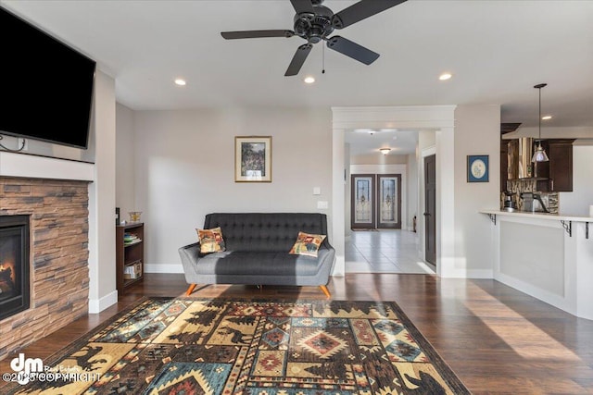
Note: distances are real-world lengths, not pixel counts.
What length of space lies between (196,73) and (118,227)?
2.12m

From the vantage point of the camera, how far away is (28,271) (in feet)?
7.82

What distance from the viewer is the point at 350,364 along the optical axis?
6.64 feet

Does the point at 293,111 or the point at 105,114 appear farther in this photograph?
the point at 293,111

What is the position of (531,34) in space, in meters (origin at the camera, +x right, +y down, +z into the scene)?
(2.04, -1.42, 2.43)

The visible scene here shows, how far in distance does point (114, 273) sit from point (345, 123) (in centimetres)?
368

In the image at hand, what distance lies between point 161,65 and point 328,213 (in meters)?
2.91

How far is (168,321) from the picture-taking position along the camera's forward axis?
2.71 m

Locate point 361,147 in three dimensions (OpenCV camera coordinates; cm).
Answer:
(208, -159, 888)

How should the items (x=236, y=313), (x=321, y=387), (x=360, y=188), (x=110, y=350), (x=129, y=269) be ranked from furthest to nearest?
(x=360, y=188) > (x=129, y=269) > (x=236, y=313) > (x=110, y=350) > (x=321, y=387)

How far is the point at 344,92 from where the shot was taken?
12.2 ft

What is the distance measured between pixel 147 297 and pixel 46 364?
131cm

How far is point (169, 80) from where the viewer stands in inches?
132

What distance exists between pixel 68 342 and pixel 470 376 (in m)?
3.17

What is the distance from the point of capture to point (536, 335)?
2.48 meters

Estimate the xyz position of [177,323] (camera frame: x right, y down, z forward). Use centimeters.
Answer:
(-114, 120, 267)

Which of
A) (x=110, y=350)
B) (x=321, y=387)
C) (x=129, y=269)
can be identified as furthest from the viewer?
(x=129, y=269)

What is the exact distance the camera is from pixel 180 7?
82.8 inches

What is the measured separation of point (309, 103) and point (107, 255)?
327cm

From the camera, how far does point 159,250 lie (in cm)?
445

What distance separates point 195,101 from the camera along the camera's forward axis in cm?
408

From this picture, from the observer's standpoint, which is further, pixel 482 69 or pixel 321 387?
pixel 482 69

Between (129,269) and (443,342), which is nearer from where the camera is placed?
(443,342)
